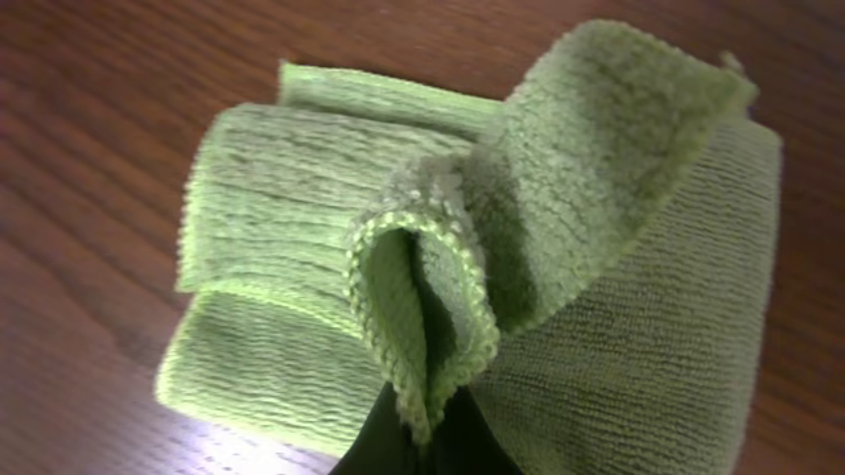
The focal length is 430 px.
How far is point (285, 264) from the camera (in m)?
0.13
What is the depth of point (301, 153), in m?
0.14
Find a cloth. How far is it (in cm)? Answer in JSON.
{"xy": [535, 231], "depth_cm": 7.9}
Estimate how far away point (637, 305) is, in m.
0.12
